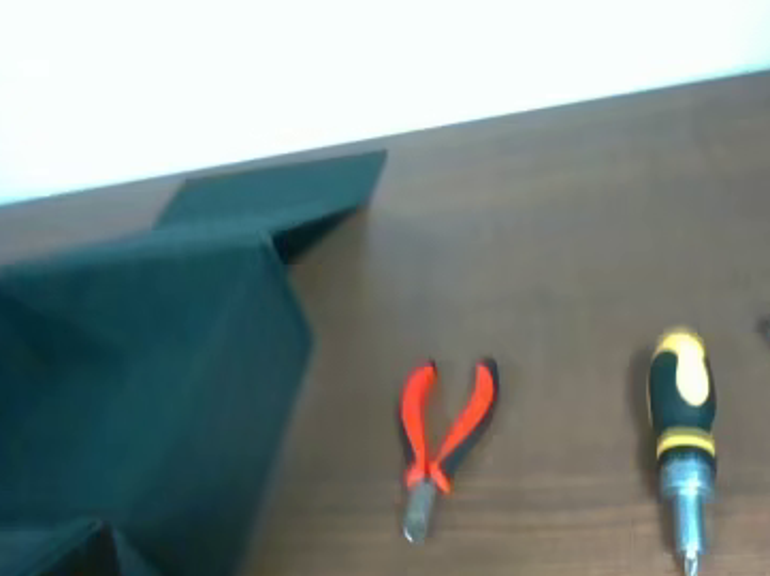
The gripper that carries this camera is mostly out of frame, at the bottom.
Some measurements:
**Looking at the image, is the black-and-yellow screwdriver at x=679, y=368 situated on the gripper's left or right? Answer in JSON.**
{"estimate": "right"}

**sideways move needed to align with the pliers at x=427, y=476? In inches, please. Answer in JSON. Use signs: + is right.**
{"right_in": -0.5}

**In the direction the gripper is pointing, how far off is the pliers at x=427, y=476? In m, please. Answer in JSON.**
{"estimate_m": 0.195}

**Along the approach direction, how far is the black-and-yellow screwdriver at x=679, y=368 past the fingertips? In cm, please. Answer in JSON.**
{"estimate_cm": 21.0}

